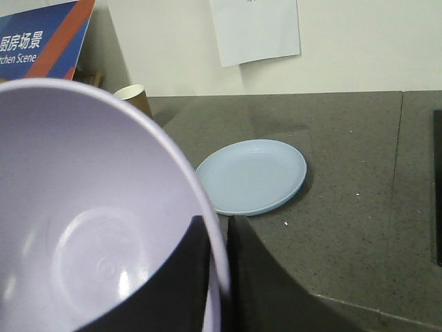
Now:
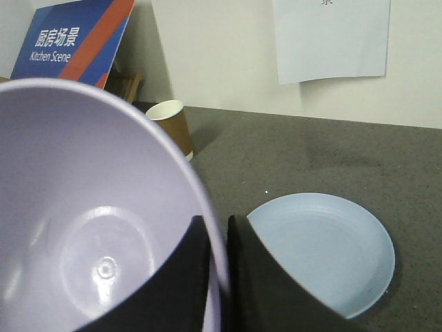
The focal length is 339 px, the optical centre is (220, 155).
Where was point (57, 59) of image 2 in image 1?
[23, 60]
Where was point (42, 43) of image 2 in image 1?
[5, 48]
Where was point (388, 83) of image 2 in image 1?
[303, 60]
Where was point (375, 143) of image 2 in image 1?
[297, 106]
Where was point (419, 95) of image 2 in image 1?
[326, 68]
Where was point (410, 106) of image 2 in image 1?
[321, 77]
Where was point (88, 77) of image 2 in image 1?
[55, 73]
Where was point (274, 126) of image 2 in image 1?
[221, 103]
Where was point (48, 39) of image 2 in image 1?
[11, 44]
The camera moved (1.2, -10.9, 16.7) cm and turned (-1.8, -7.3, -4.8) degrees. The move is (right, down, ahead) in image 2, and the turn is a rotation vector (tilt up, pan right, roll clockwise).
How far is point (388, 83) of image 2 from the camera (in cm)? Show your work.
Same point in image 1: (303, 60)
Lens distortion: small
Corrected for the turn = (303, 60) rotated by (1.8, 7.3, 4.8) degrees = (360, 54)
Disparity in y = 54 − 83 = -29 px
Pixels from centre = 54 − 155 = -101 px
Depth = (focal length × move down − pixels from centre × move ahead) / disparity = (339 × (-10.9) − (-101) × 16.7) / (-29) = (-3695.1 − (-1686.7)) / (-29) = -2008.4 / (-29) = 69.3 cm
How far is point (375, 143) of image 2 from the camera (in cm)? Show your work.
Same point in image 1: (297, 106)
Lens distortion: small
Corrected for the turn = (297, 106) rotated by (1.8, 7.3, 4.8) degrees = (349, 102)
Disparity in y = 102 − 143 = -41 px
Pixels from centre = 102 − 155 = -53 px
Depth = (focal length × move down − pixels from centre × move ahead) / disparity = (339 × (-10.9) − (-53) × 16.7) / (-41) = (-3695.1 − (-885.1)) / (-41) = -2810 / (-41) = 68.5 cm
